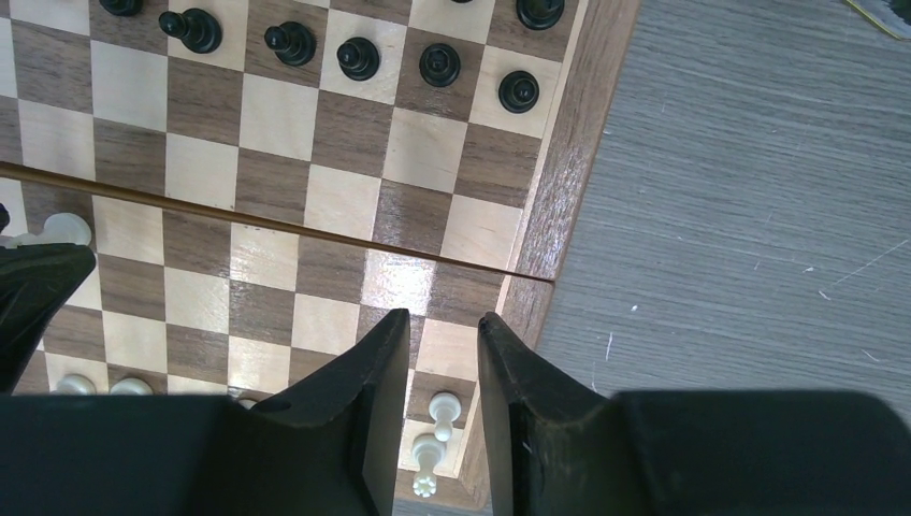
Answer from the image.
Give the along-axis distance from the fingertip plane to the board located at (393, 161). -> About 7 centimeters
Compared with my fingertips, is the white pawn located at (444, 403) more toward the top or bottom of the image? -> Bottom
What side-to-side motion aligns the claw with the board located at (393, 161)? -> Left 2 centimeters
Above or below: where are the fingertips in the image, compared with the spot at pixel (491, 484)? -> Above
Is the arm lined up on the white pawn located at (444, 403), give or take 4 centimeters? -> No
